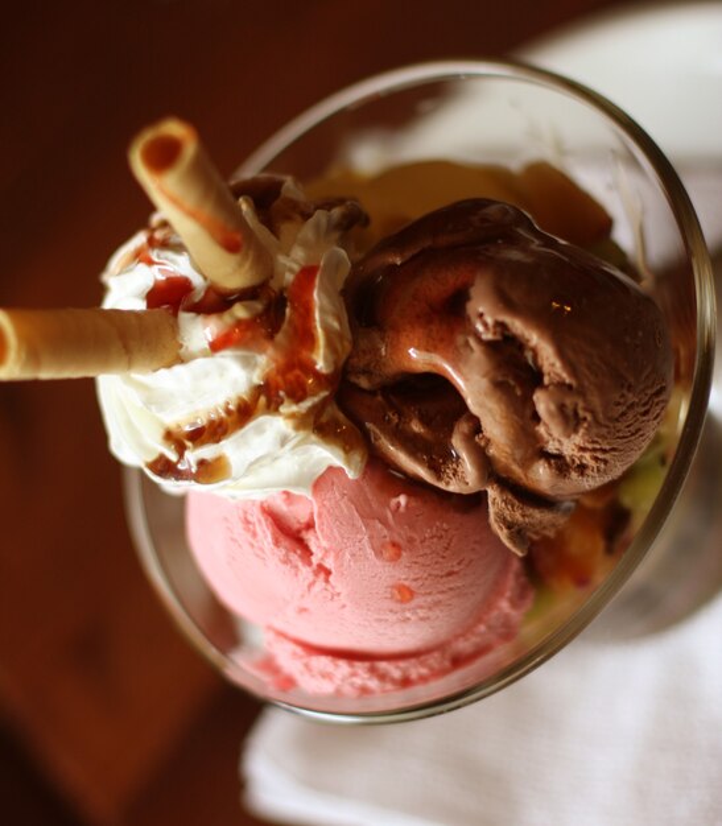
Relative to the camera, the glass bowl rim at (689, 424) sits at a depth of 23.8 cm.
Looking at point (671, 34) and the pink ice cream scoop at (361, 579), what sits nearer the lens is the pink ice cream scoop at (361, 579).
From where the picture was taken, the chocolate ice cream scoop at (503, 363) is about 21.8 cm away.
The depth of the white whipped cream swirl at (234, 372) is 22.5 cm.
